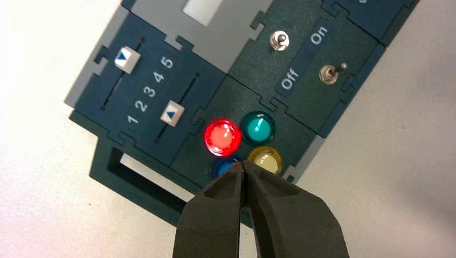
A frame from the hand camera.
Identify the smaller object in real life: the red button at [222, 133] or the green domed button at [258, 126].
green domed button
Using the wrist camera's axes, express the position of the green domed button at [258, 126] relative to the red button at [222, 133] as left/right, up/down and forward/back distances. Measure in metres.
0.032 right / 0.006 up / 0.002 back
